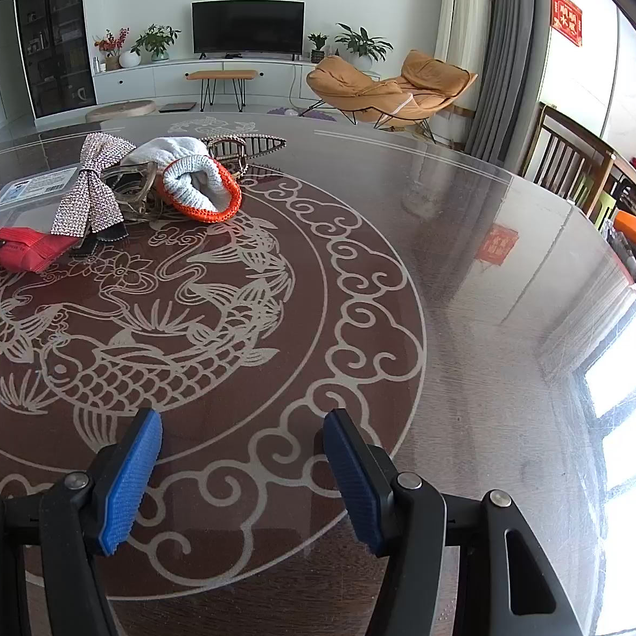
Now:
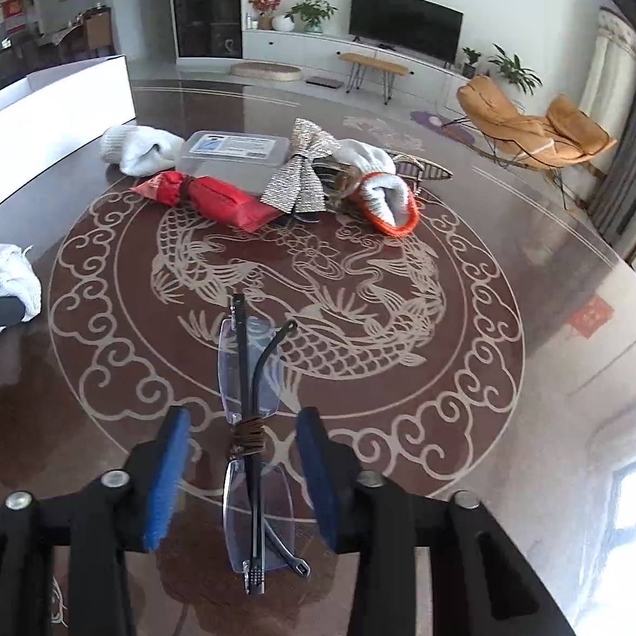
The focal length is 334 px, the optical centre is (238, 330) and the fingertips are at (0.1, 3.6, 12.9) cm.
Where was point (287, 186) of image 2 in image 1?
[75, 207]
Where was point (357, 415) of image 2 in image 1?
[197, 449]
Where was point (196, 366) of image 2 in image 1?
[10, 438]
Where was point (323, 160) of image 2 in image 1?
[116, 167]
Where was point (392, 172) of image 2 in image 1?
[200, 154]
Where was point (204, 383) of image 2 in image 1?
[20, 456]
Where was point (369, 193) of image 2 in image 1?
[172, 184]
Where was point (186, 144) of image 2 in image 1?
out of view
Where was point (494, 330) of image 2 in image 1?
[369, 285]
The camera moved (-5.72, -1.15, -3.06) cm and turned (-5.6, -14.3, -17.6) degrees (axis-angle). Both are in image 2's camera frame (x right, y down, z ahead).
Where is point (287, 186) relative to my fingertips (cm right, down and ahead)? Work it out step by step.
Match in image 1: (75, 207)
Lens distortion: too large to triangulate
Depth by eye ≈ 21.0 cm
Right of the camera ≈ 3.3 cm
Down from the camera ≈ -9.8 cm
From the fingertips = (right, down, depth) - fingertips = (3.3, -9.8, 21.0) - (0.1, 3.6, 12.9) = (3.2, -13.4, 8.1) cm
Between the fingers? no
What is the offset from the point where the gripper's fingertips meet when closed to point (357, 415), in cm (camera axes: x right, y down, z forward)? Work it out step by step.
Match in image 1: (197, 449)
Lens distortion: too large to triangulate
Depth by eye ≈ 15.8 cm
Right of the camera ≈ 6.0 cm
Down from the camera ≈ 4.3 cm
From the fingertips = (right, down, depth) - fingertips = (6.0, 4.3, 15.8) - (0.1, 3.6, 12.9) = (5.9, 0.7, 2.9) cm
Between the fingers? no
